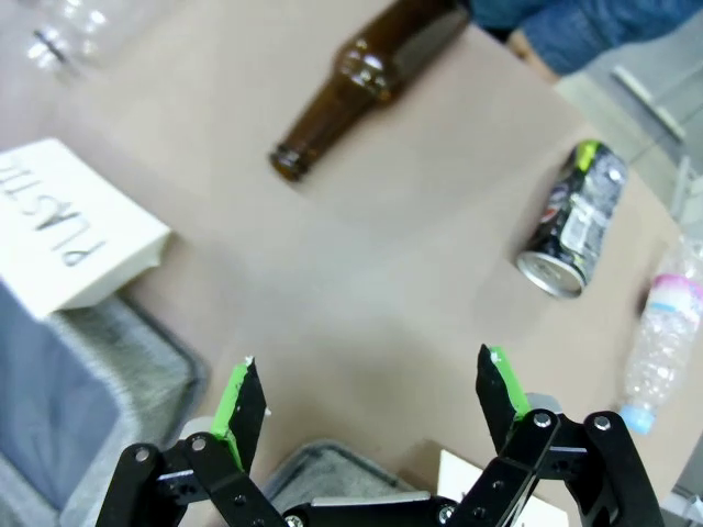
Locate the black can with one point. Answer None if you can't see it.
[571, 223]
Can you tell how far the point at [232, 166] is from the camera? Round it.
0.26 m.
